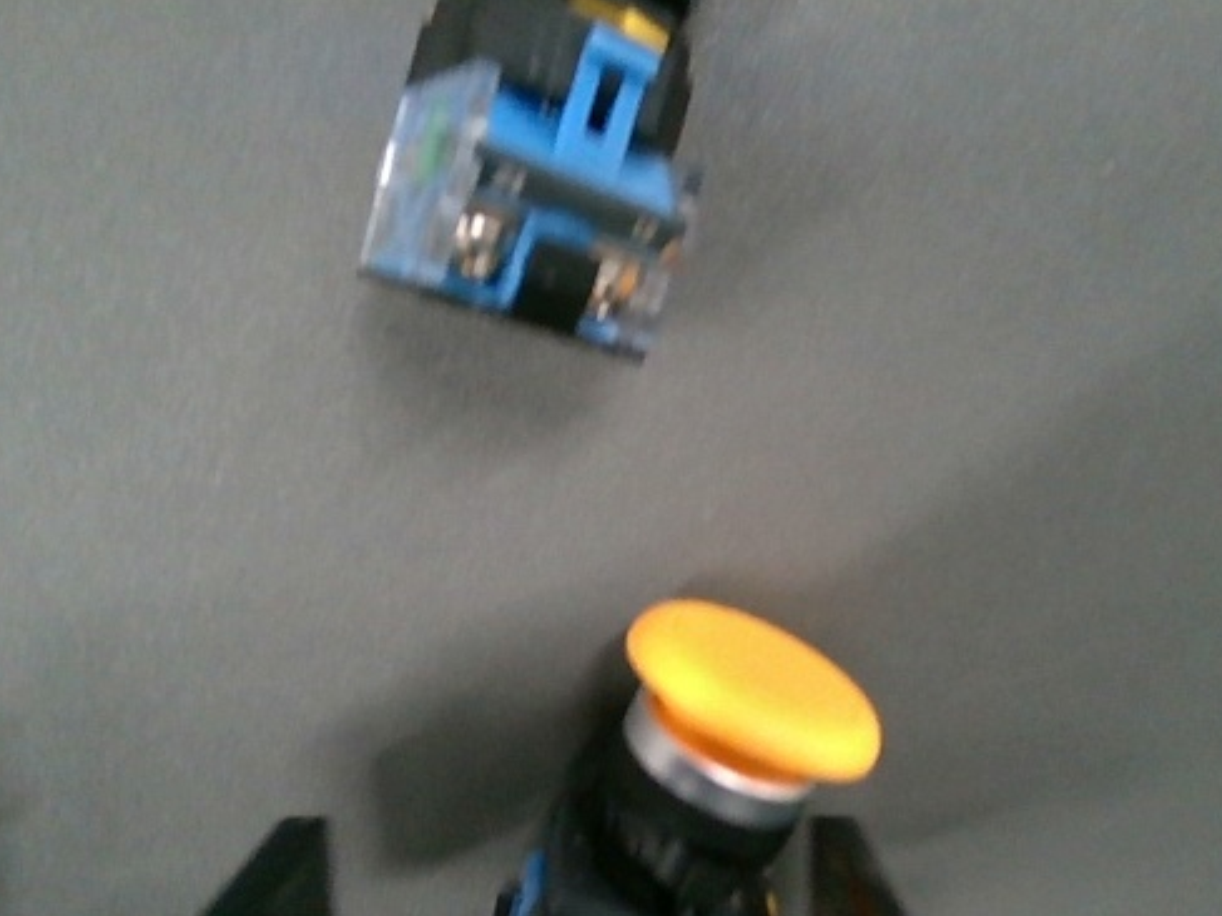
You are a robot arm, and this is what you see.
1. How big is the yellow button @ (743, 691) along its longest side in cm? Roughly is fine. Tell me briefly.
I'd put the yellow button @ (743, 691) at 4 centimeters.
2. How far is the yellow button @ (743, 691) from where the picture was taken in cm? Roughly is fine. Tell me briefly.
Maybe 14 centimeters.
